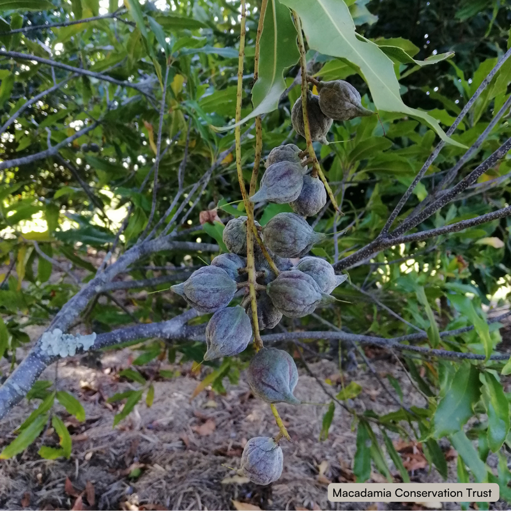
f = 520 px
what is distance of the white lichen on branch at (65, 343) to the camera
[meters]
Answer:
About 0.426m.
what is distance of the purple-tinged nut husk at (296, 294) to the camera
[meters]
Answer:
About 0.264m.
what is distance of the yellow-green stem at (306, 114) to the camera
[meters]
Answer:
About 0.266m.
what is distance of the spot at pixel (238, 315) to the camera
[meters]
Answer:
About 0.271m.
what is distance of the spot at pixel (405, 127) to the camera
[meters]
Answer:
About 0.598m.
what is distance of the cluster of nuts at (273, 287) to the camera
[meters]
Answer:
About 0.273m.
